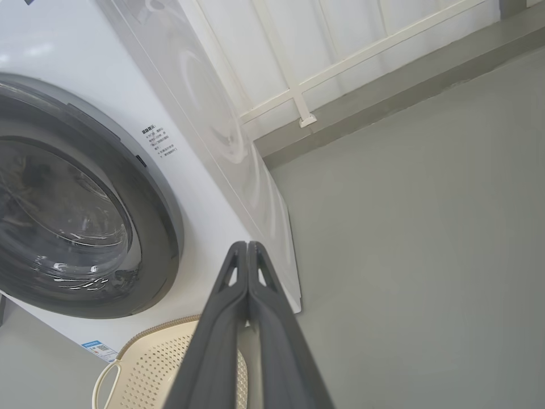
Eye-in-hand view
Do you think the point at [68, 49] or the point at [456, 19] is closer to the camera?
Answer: point at [68, 49]
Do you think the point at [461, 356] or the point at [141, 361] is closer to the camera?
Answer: point at [461, 356]
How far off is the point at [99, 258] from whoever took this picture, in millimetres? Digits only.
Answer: 513
